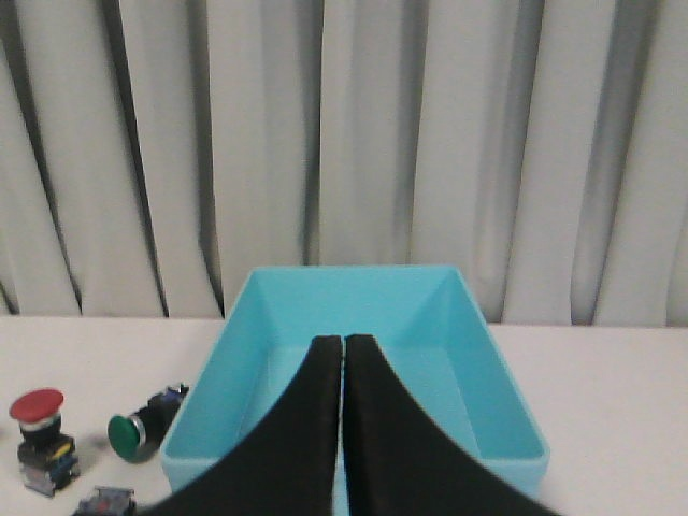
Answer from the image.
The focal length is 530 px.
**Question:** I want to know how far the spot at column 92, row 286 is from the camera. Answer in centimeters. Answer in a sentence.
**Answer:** The spot at column 92, row 286 sits 70.0 cm from the camera.

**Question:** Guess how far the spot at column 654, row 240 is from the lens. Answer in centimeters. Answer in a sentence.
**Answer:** The camera depth at the spot at column 654, row 240 is 61.9 cm.

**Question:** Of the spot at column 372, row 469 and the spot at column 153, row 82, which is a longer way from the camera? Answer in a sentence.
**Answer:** Of the spot at column 372, row 469 and the spot at column 153, row 82, the more distant from the viewpoint is the spot at column 153, row 82.

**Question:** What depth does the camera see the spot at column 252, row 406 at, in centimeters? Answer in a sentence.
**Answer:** The estimated depth of the spot at column 252, row 406 from the camera is 52.7 cm.

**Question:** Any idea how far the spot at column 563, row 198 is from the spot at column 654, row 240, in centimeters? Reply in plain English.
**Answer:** Straight-line distance, the spot at column 563, row 198 to the spot at column 654, row 240: 11.7 cm.

